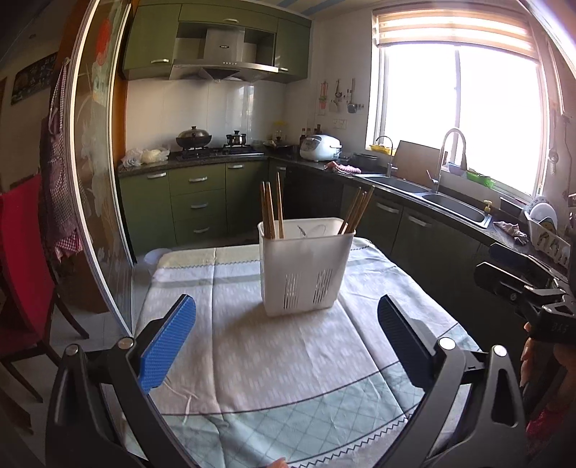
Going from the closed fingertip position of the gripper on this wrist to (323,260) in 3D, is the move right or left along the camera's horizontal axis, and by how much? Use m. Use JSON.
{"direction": "right", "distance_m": 0.057}

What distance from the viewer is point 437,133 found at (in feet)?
3.84

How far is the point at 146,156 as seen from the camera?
4.757 ft

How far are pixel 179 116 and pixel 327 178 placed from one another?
1549 millimetres

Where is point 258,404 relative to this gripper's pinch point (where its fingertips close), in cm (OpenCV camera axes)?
(-3.5, 18.1, 9.2)

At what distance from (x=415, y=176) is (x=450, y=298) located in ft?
2.80

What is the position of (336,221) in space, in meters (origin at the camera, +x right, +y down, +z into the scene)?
(0.085, -0.025, 0.372)

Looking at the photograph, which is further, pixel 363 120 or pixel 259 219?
pixel 259 219

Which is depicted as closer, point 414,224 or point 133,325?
point 414,224

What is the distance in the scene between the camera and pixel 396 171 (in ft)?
4.48

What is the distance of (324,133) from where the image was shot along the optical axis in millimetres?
1938

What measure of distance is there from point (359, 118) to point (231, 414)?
76.91 inches

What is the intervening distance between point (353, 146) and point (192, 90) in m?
1.61

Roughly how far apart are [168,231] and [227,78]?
5.233ft

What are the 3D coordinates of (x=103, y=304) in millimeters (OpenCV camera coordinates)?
(-1194, 445, 1030)

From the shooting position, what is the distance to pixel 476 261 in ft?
2.08

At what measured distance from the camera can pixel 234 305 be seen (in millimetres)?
387

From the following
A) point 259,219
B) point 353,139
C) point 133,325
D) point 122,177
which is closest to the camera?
point 133,325

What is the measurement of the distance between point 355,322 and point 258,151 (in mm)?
1913

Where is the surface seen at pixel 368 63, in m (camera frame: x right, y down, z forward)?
(0.682, -1.425, 1.320)

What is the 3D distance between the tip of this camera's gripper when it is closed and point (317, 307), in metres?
0.28

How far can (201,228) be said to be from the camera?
1.80m

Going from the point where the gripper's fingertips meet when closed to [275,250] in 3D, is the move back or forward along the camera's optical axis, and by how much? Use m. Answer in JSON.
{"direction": "forward", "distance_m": 0.170}

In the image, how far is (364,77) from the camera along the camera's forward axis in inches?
55.50

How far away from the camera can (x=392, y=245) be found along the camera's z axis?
100.7 cm

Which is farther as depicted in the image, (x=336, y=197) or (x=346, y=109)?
(x=346, y=109)

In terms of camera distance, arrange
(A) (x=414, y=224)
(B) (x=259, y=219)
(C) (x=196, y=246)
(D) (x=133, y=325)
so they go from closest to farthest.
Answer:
(A) (x=414, y=224) < (D) (x=133, y=325) < (C) (x=196, y=246) < (B) (x=259, y=219)
